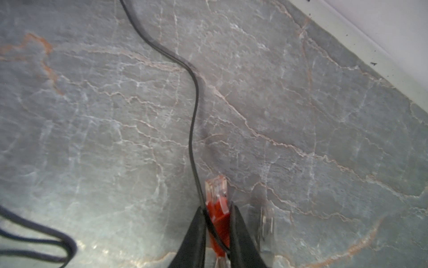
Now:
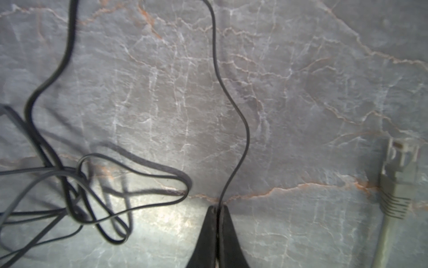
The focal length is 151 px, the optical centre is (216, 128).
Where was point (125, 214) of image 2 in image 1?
out of view
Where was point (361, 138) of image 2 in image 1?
[250, 205]
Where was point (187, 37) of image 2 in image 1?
[90, 98]
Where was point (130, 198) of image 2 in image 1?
out of view
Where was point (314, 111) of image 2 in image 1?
[209, 178]
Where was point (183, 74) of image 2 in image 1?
[81, 131]
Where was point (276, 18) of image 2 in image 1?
[179, 96]
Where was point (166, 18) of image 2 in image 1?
[71, 77]
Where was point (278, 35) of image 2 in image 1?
[180, 110]
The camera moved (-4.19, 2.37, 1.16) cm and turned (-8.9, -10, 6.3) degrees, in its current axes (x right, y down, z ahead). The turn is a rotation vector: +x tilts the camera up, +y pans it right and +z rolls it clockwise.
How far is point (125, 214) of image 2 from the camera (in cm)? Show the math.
In image 1: out of view, so can't triangulate
Depth by eye ≈ 10.1 cm
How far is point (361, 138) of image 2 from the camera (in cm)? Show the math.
In image 1: (250, 205)
Lens distortion: small, but non-square pixels can throw off triangulation
Depth by eye ≈ 9.0 cm
